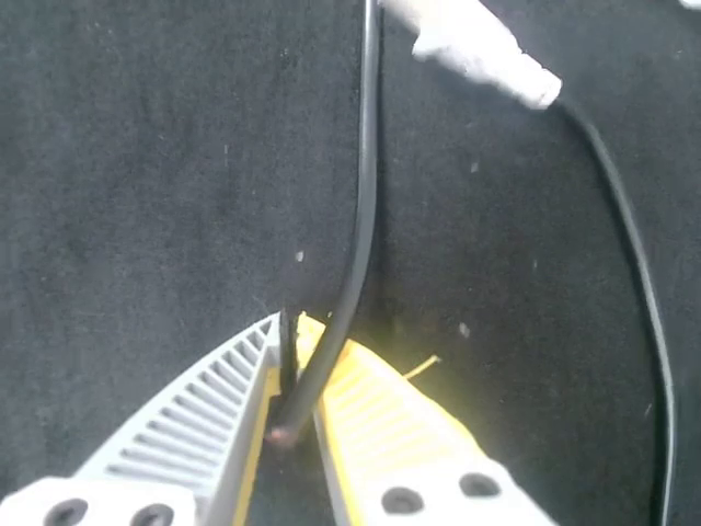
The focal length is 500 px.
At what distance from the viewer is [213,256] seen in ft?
0.418

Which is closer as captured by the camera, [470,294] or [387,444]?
[387,444]

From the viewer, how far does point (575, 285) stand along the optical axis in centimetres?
13.3

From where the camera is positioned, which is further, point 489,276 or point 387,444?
point 489,276

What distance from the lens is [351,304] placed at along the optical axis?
0.374 feet

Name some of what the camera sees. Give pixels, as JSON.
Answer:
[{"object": "black cord", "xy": [363, 198]}]

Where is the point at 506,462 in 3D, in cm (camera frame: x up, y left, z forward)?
(-5.3, -4.3, 12.8)

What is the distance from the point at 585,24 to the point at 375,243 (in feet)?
0.277

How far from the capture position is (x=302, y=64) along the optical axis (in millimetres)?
132

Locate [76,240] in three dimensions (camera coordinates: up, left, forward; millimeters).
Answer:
(4, 66, 125)

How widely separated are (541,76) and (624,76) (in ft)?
0.079

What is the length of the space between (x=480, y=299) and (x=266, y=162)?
0.218 ft

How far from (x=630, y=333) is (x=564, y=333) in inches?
0.71

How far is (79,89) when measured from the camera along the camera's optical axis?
0.128 metres

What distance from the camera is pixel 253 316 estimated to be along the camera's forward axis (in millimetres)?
127

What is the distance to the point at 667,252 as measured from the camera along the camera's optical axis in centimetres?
13.5

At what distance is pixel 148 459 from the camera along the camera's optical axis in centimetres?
8.1
